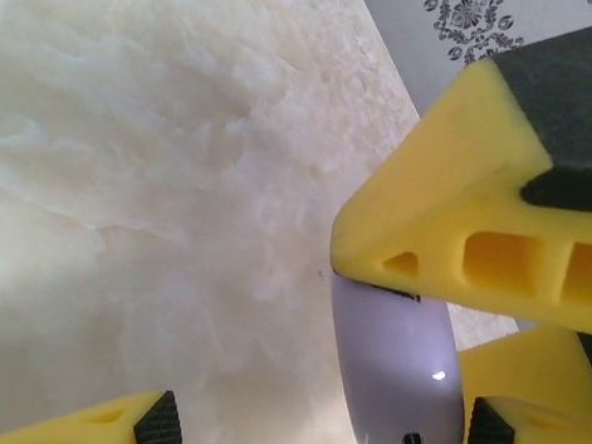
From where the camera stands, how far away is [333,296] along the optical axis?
0.281 ft

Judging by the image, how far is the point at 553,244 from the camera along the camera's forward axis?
60 millimetres

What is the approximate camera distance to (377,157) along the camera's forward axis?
0.322 m

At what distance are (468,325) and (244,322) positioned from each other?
0.714 ft

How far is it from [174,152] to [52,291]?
6.7 cm

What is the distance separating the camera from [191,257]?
5.97 inches

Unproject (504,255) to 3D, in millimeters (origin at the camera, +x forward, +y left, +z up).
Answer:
(70, -30, -5)

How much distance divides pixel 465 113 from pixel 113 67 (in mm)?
125

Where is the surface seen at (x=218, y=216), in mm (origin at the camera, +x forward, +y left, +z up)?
(170, 26, 2)

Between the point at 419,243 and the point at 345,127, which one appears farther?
the point at 345,127

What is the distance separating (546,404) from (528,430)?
0.049m

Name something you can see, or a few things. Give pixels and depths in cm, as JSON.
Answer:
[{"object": "case", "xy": [399, 386], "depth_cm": 7.7}]

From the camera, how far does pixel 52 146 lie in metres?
0.130

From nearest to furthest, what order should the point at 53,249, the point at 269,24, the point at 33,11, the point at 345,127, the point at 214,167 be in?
the point at 53,249
the point at 33,11
the point at 214,167
the point at 269,24
the point at 345,127

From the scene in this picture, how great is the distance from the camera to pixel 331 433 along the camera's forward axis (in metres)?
0.168

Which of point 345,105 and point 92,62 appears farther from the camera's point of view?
point 345,105

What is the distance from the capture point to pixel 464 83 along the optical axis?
0.078 meters

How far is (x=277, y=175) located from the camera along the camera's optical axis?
21.2cm
